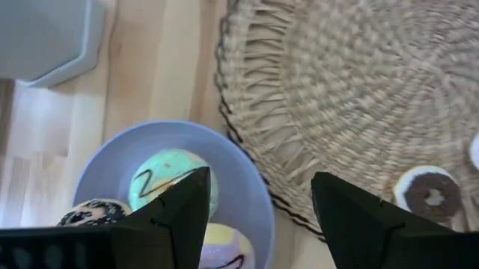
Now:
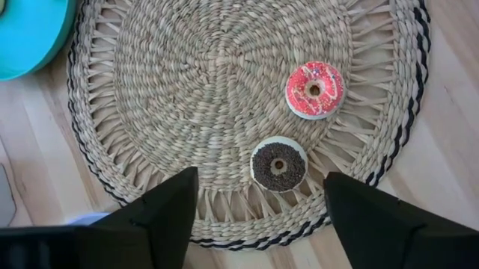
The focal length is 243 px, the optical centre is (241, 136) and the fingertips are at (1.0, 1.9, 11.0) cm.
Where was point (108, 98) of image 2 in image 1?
[280, 21]
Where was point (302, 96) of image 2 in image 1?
out of view
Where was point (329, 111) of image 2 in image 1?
out of view
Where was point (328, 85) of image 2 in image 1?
out of view
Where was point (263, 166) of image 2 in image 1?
[424, 191]
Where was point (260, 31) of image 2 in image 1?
out of view
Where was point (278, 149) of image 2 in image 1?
[449, 184]
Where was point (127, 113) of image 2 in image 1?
[293, 50]
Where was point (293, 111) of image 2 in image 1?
[470, 157]
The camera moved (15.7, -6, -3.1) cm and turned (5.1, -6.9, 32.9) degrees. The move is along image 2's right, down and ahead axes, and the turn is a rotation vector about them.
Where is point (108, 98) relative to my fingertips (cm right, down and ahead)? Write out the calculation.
Match in image 1: (280, 21)
Lens distortion: small
Without the rotation = (280, 21) rotated by (-5.1, 6.9, -32.9) degrees = (245, 34)
Parallax in x = 245 − 108 = 137 px
Pixels from centre = 245 − 241 = 4 px
Depth = (focal length × move right − pixels from centre × move ahead) ÷ parallax = (243 × 15.7 − 4 × (-3.1)) ÷ 137 = (3815.1 − (-12.4)) ÷ 137 = 3827.5 ÷ 137 = 27.9 cm
Right of the camera ≈ -15.4 cm
Down from the camera ≈ -4.5 cm
Offset = (right, down, depth) − fingertips = (-15.4, -4.5, 27.9) − (1.0, 1.9, 11.0) = (-16.4, -6.4, 16.9) cm
Between the fingers? no
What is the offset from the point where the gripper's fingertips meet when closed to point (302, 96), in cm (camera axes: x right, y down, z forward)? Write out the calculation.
Match in image 1: out of view, so can't triangulate
Estimated depth ≈ 20.3 cm
Right of the camera = (x − centre x) × depth ÷ focal length = (302 − 241) × 20.3 ÷ 243 = 5.1 cm
Down from the camera = (y − centre y) × depth ÷ focal length = (96 − 136) × 20.3 ÷ 243 = -3.3 cm
Offset = (right, down, depth) − fingertips = (5.1, -3.3, 20.3) − (1.0, 1.9, 11.0) = (4.1, -5.2, 9.3) cm
Between the fingers? no
